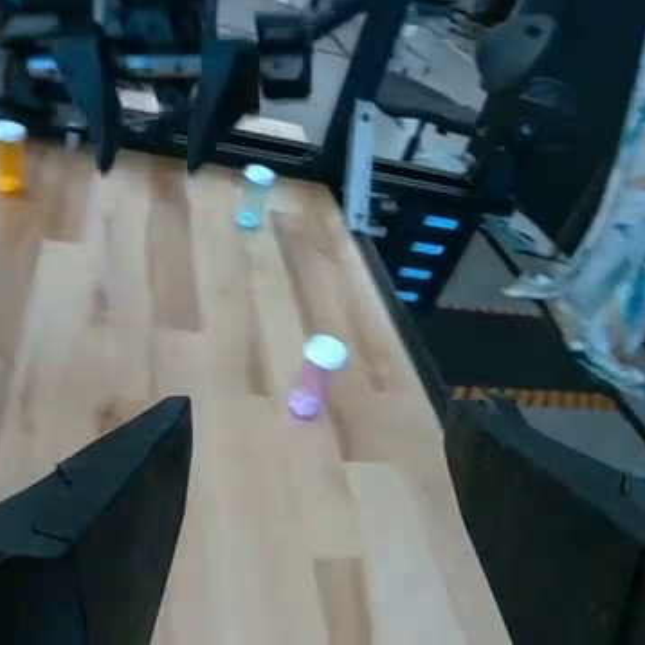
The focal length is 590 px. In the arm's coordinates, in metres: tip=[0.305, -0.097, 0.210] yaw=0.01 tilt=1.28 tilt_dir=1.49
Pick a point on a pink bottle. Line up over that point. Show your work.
Pink bottle: at (323, 350)
Spot straight below the gripper: below the image
Offset right in the image ≈ 0.065 m
Offset up in the image ≈ 0.228 m
Image right, in the arm's axes = (cos(yaw), sin(yaw)) = (cos(0.01), sin(0.01)) = (1.000, 0.010)
Image up, in the arm's axes = (-sin(yaw), cos(yaw)) = (-0.010, 1.000)
Move = offset right × image right + offset up × image up = 0.065 × (1.000, 0.010) + 0.228 × (-0.010, 1.000) = (0.063, 0.229) m
New position = tip + move = (0.305, -0.097) + (0.063, 0.229) = (0.368, 0.132) m
Distance to move = √(0.063² + 0.229²) = 0.238 m
Lined up before moving (within 0.02 m)? 0.238 ≥ 0.02, so no
